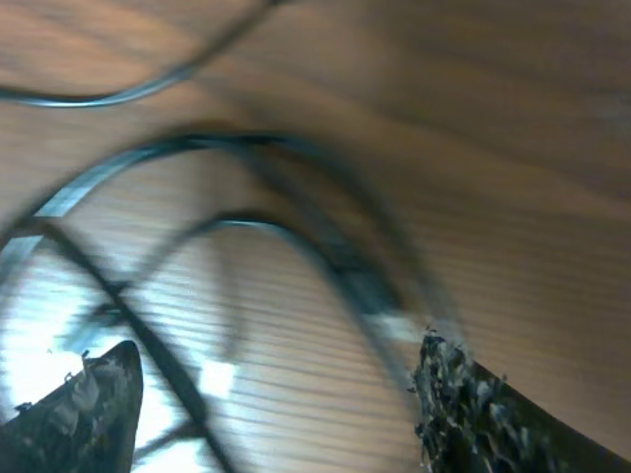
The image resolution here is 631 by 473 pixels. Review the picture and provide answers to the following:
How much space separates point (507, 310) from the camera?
0.171 metres

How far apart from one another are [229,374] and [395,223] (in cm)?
8.1

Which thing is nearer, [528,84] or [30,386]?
[30,386]

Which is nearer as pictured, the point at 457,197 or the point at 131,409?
the point at 131,409

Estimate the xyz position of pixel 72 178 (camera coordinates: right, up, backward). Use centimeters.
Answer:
(-8.3, 2.0, -14.0)

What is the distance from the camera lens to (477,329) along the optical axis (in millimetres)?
170

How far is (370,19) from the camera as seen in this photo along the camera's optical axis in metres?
0.153

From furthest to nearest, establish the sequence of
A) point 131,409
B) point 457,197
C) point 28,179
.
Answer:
point 457,197
point 28,179
point 131,409

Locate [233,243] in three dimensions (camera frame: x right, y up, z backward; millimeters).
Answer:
(-29, -3, -152)

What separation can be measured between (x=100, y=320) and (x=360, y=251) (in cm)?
9.5

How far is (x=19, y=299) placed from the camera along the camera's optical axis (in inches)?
5.54

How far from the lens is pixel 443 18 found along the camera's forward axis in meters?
0.157

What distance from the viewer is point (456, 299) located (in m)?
0.167

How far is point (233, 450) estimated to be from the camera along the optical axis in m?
0.158

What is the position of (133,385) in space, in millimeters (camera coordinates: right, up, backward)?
(-35, -29, -80)

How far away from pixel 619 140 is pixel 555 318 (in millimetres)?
71

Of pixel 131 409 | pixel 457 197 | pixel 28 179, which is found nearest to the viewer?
pixel 131 409

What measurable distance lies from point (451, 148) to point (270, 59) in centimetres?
7.2

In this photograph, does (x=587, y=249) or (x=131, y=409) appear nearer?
(x=131, y=409)

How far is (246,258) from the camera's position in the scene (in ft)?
0.501

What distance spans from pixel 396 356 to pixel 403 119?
87mm

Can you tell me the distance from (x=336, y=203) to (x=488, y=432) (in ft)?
0.330

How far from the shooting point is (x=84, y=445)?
61 mm
